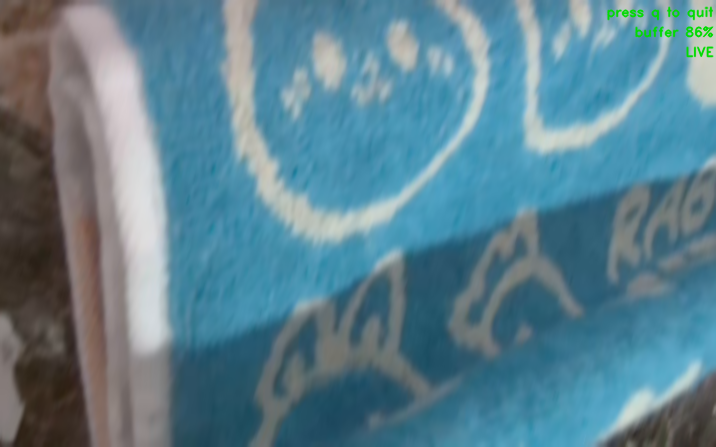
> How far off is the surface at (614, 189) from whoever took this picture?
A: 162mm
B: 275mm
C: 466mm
A
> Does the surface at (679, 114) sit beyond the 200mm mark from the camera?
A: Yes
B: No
B
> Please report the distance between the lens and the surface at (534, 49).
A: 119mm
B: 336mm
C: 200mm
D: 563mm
A
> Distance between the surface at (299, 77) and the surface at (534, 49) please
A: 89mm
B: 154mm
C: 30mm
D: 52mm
D
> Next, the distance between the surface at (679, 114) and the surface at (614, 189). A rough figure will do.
22mm
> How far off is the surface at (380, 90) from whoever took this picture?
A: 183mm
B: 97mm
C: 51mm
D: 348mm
B
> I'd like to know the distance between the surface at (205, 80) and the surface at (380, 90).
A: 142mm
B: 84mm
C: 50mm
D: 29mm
D
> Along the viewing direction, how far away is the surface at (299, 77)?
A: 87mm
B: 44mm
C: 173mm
A
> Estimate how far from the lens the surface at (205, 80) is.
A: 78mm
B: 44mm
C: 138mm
A
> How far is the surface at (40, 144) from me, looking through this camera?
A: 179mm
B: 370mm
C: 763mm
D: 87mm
D
